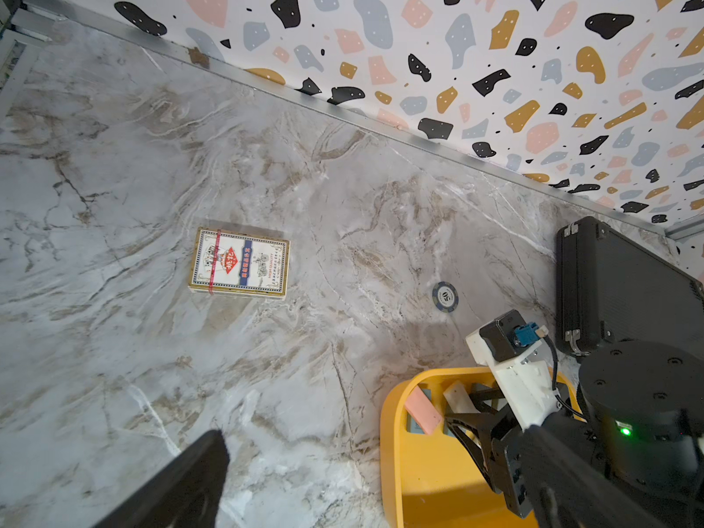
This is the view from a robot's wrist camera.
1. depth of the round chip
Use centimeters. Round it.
40 cm
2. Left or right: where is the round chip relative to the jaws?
right
